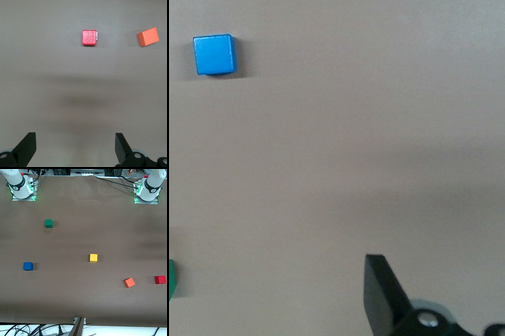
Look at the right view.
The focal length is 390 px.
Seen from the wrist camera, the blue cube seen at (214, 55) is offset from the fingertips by 74 mm to the left.
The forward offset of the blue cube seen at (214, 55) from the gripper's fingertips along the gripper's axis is 359 mm.
